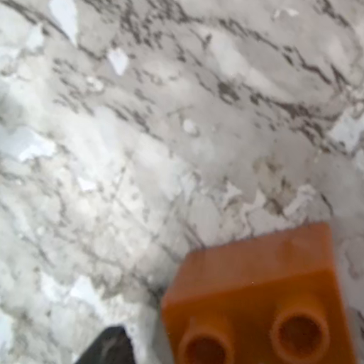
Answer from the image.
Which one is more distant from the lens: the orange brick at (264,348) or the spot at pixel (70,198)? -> the spot at pixel (70,198)
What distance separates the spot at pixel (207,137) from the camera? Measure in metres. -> 0.100 m
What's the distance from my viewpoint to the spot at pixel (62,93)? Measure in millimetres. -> 105 mm
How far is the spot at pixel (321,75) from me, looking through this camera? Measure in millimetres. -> 91 mm
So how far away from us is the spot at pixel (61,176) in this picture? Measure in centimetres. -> 11.0 cm
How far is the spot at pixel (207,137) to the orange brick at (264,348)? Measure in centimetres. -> 3.8 cm
